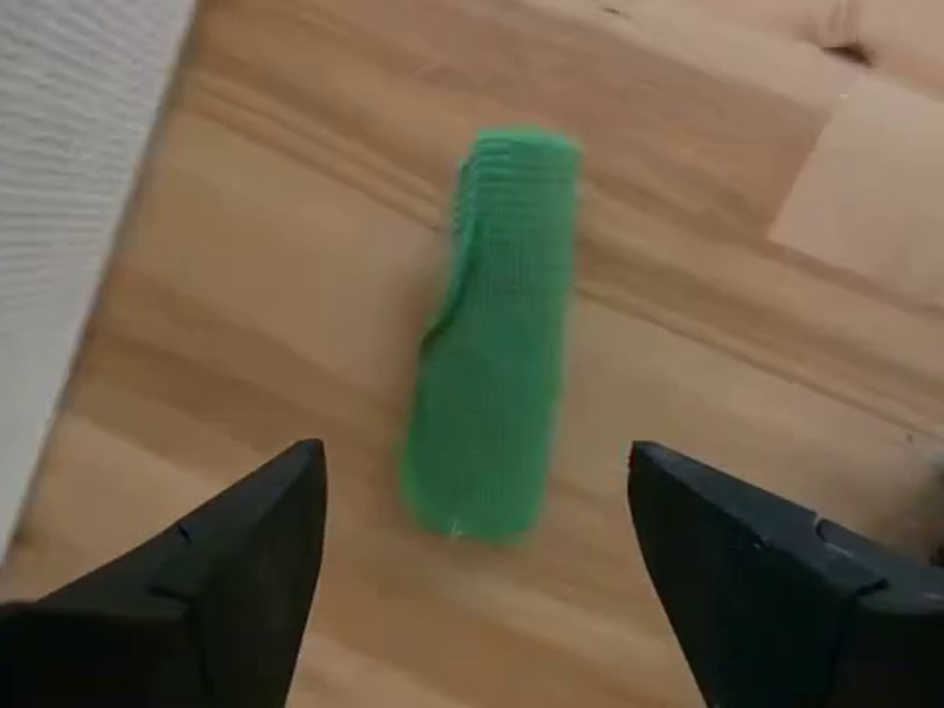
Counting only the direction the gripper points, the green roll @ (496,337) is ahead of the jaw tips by 5.1 cm.
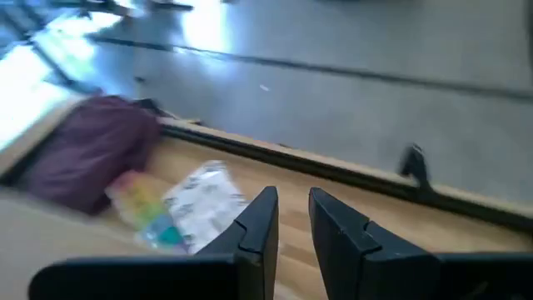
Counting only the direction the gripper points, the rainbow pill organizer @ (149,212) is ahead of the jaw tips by 27.8 cm.
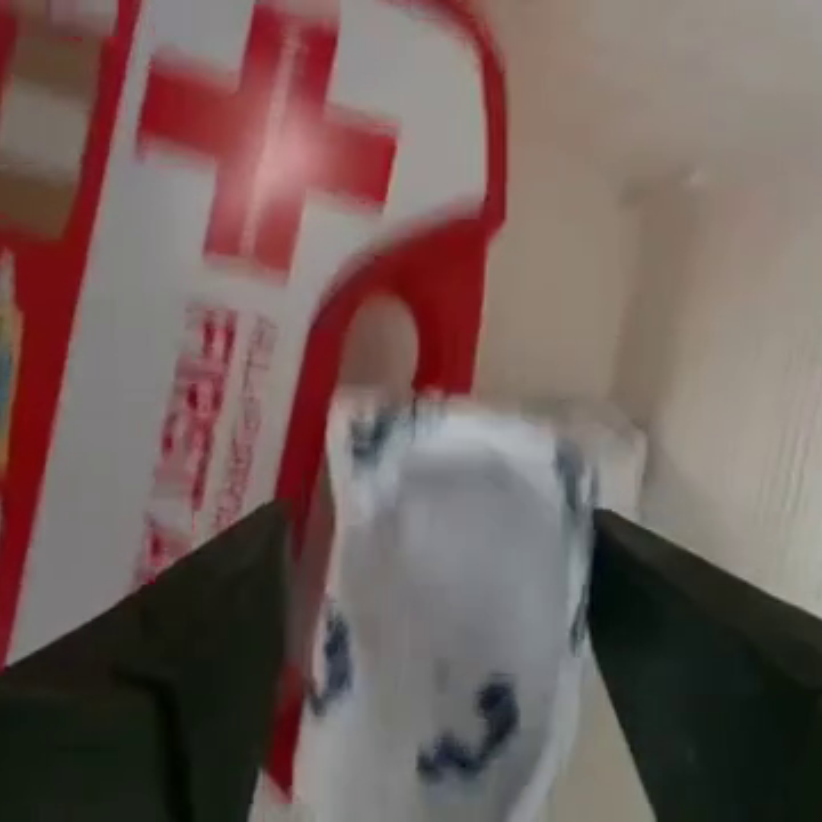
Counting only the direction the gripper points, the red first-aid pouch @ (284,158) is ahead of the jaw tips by 6.9 cm.
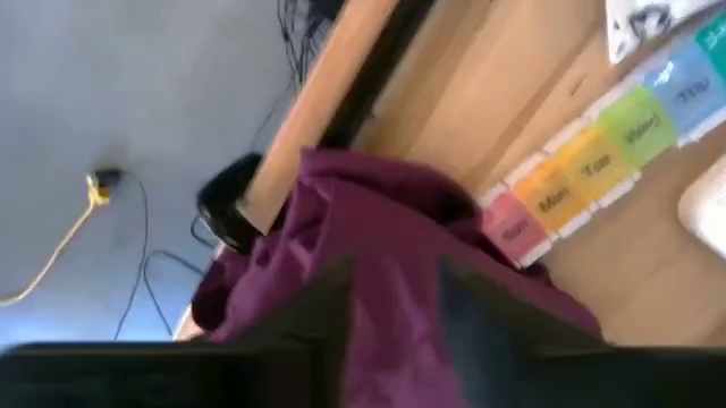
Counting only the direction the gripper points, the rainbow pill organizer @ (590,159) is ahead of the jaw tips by 12.6 cm.
